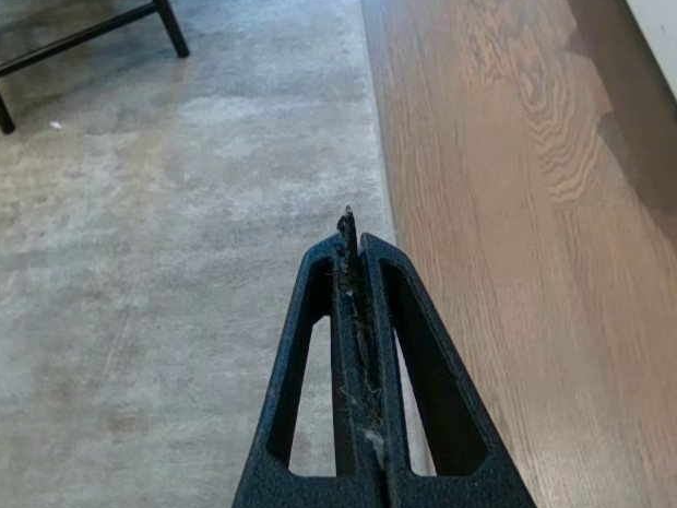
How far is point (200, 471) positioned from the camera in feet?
3.21

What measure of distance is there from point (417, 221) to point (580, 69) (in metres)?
0.48

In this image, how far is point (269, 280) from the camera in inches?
45.84

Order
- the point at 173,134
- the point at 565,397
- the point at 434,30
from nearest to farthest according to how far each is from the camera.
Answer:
the point at 565,397, the point at 173,134, the point at 434,30

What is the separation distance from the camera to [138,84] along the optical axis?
1.49 m

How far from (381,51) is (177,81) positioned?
42.6 cm

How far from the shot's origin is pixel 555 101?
1363mm

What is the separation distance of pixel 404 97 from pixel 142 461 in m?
0.83

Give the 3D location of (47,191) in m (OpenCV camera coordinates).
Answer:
(-0.555, -0.117, 1.321)

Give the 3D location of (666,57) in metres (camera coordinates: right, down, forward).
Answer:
(0.536, -0.321, 1.215)

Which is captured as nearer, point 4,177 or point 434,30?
point 4,177

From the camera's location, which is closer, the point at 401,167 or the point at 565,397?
the point at 565,397

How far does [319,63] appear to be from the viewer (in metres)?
1.48

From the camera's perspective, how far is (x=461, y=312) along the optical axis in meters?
1.10

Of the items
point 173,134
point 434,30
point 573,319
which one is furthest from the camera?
point 434,30

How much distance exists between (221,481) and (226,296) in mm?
308

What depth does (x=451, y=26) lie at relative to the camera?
151.6 centimetres

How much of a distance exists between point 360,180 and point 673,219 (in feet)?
1.69

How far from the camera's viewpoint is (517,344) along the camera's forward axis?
3.502 feet

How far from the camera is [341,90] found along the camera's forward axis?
4.681 feet

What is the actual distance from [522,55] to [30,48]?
1.08m

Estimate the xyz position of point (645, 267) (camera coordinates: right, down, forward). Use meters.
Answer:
(0.477, 0.023, 1.133)

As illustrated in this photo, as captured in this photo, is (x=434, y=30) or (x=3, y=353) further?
(x=434, y=30)
